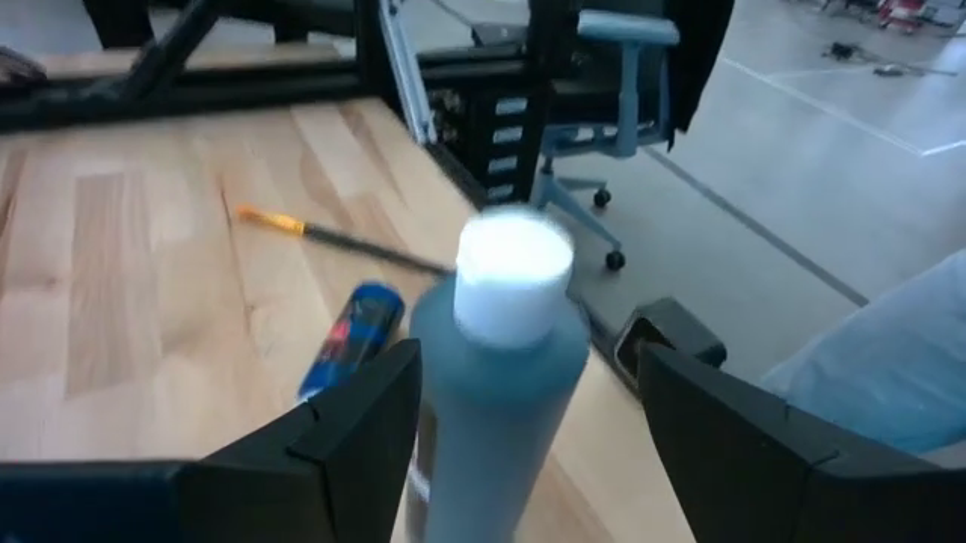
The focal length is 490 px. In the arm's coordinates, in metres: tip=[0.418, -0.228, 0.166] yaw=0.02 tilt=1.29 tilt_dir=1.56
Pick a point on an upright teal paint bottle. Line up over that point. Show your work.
Upright teal paint bottle: at (495, 395)
Going straight down, the gripper lands at: (519, 411)
Gap right in the image ≈ -0.007 m
Gap up in the image ≈ 0.001 m
Image right, in the arm's axes = (cos(yaw), sin(yaw)) = (cos(0.02), sin(0.02)) = (1.000, 0.020)
Image up, in the arm's axes = (-sin(yaw), cos(yaw)) = (-0.020, 1.000)
Move = gap right × image right + gap up × image up = -0.007 × (1.000, 0.020) + 0.001 × (-0.020, 1.000) = (-0.007, 0.001) m
Target = tip + move = (0.418, -0.228) + (-0.007, 0.001) = (0.411, -0.227) m
Length of the move = √((-0.007)² + 0.001²) = 0.007 m
Lined up before the move (within 0.02 m)? 0.007 < 0.02, so yes
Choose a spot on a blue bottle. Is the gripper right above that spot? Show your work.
Blue bottle: at (350, 338)
Going straight down, the gripper lands at: (519, 411)
Gap right in the image ≈ -0.069 m
Gap up in the image ≈ 0.105 m
Image right, in the arm's axes = (cos(yaw), sin(yaw)) = (cos(0.02), sin(0.02)) = (1.000, 0.020)
Image up, in the arm's axes = (-sin(yaw), cos(yaw)) = (-0.020, 1.000)
Move = gap right × image right + gap up × image up = -0.069 × (1.000, 0.020) + 0.105 × (-0.020, 1.000) = (-0.071, 0.104) m
Target = tip + move = (0.418, -0.228) + (-0.071, 0.104) = (0.347, -0.124) m
Length of the move = √((-0.071)² + 0.104²) = 0.126 m
Lined up (within 0.02 m)? 0.126 ≥ 0.02, so no
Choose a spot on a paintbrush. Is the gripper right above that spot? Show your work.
Paintbrush: at (326, 234)
Going straight down, the gripper lands at: (519, 411)
Gap right in the image ≈ -0.113 m
Gap up in the image ≈ 0.223 m
Image right, in the arm's axes = (cos(yaw), sin(yaw)) = (cos(0.02), sin(0.02)) = (1.000, 0.020)
Image up, in the arm's axes = (-sin(yaw), cos(yaw)) = (-0.020, 1.000)
Move = gap right × image right + gap up × image up = -0.113 × (1.000, 0.020) + 0.223 × (-0.020, 1.000) = (-0.117, 0.221) m
Target = tip + move = (0.418, -0.228) + (-0.117, 0.221) = (0.301, -0.007) m
Length of the move = √((-0.117)² + 0.221²) = 0.250 m
Lined up (within 0.02 m)? 0.250 ≥ 0.02, so no
